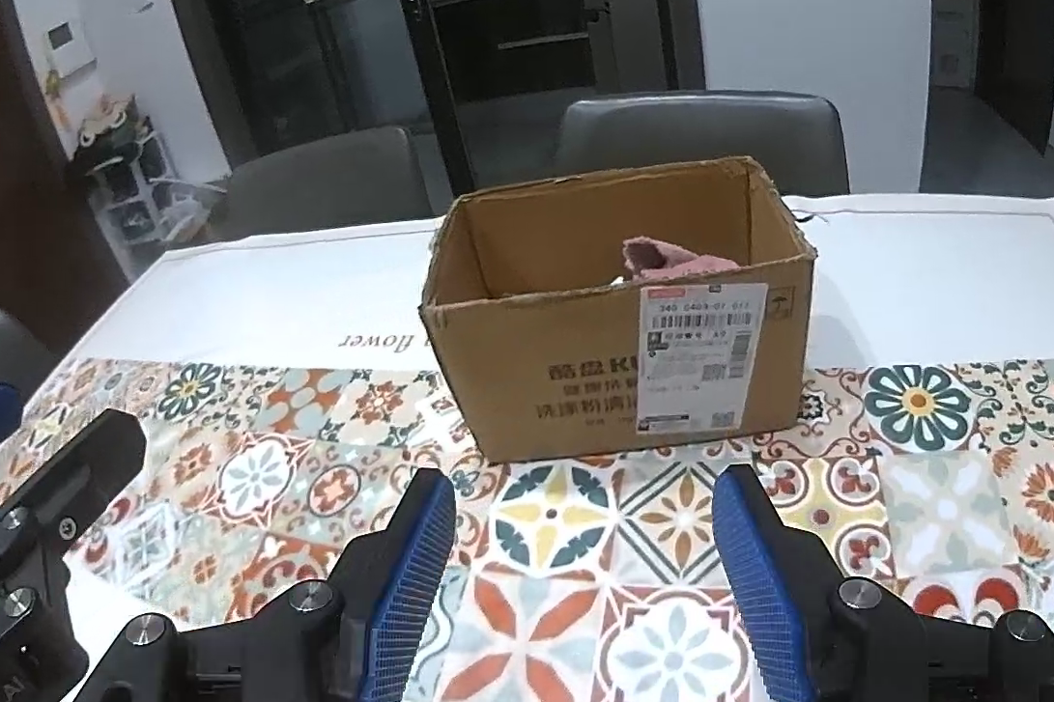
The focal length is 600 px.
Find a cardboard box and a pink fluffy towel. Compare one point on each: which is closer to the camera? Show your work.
Cardboard box: pixel (549, 351), depth ≈ 35.5 cm
Pink fluffy towel: pixel (650, 261), depth ≈ 40.8 cm
Compare the depths: 35.5 < 40.8
Answer: cardboard box
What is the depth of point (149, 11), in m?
1.380
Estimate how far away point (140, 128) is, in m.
1.601
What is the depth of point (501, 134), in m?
3.041
